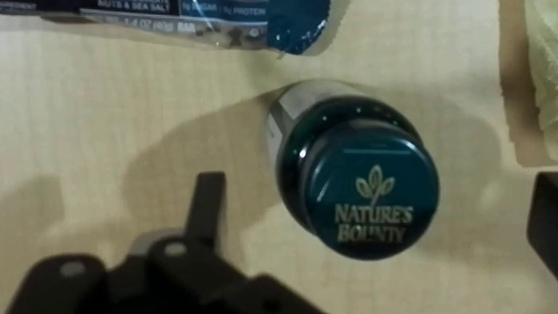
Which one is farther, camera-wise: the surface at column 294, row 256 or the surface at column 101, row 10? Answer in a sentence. The surface at column 294, row 256 is further away.
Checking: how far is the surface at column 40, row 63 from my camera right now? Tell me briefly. About 25.4cm from the camera.
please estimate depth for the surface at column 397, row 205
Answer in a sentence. It's about 17.4cm away.
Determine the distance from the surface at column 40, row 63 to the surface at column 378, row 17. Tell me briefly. About 15.1cm apart.
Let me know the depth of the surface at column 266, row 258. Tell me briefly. Somewhere near 28.2cm.
